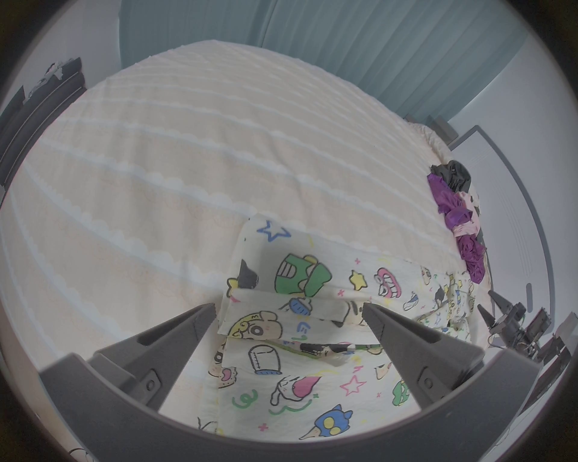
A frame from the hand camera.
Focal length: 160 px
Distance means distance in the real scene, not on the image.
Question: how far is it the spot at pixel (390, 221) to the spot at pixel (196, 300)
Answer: 0.290 metres

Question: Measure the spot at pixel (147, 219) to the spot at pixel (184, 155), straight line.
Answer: 0.093 metres

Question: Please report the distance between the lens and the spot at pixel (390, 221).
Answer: 0.237 metres

